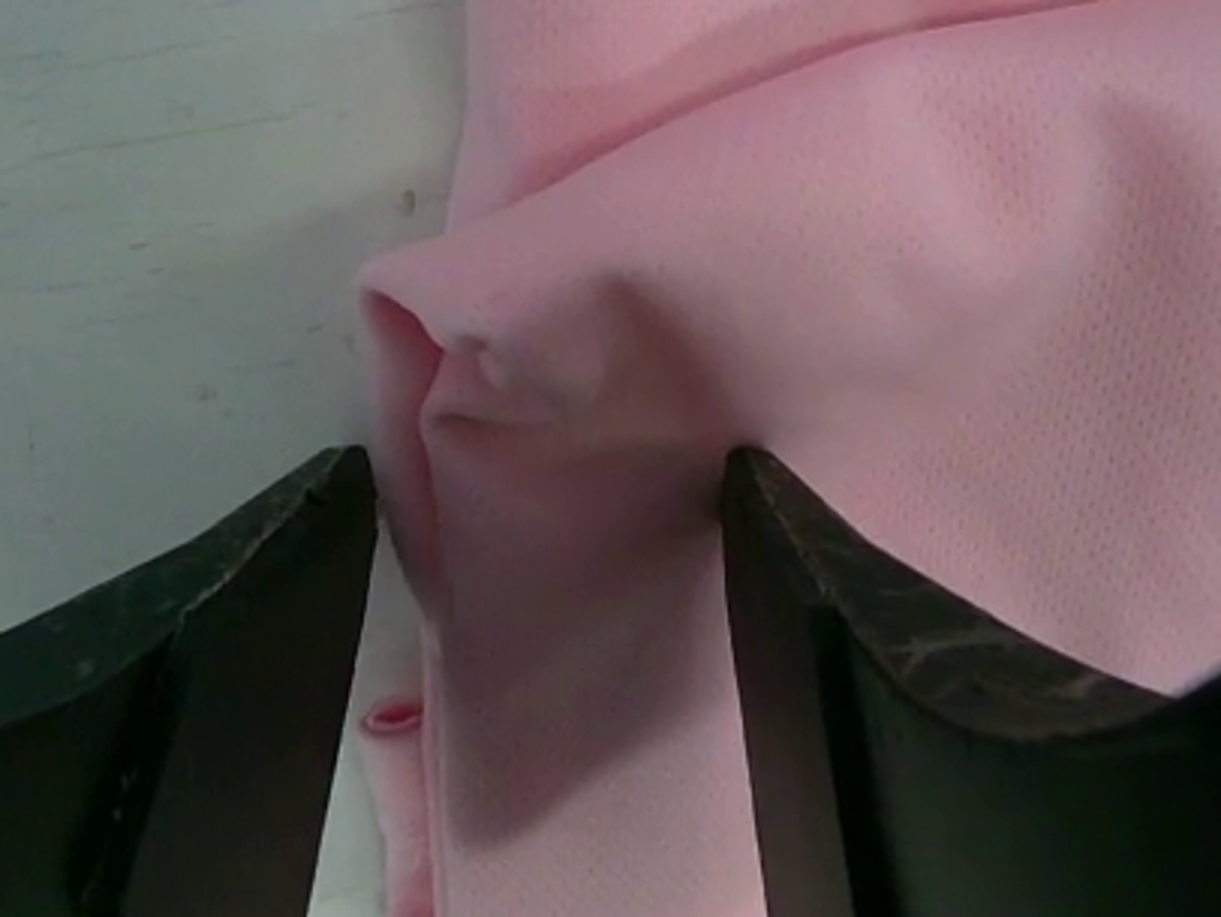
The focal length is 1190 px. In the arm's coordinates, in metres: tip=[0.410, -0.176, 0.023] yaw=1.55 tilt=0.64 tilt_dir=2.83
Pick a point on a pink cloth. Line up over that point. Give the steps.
Pink cloth: pixel (1138, 278)
Where the gripper would land: (542, 474)
Gap right in the image: about 0.068 m
Gap up in the image: about 0.026 m
Image right, in the arm's axes = (cos(yaw), sin(yaw)) = (cos(1.55), sin(1.55)) = (0.021, 1.000)
Image up, in the arm's axes = (-sin(yaw), cos(yaw)) = (-1.000, 0.021)
Move = gap right * image right + gap up * image up = 0.068 * (0.021, 1.000) + 0.026 * (-1.000, 0.021) = (-0.025, 0.069) m
Target = tip + move = (0.410, -0.176) + (-0.025, 0.069) = (0.385, -0.107) m
Length of the move = sqrt((-0.025)^2 + 0.069^2) = 0.073 m
Lined up already (within 0.02 m)? 0.073 >= 0.02, so no
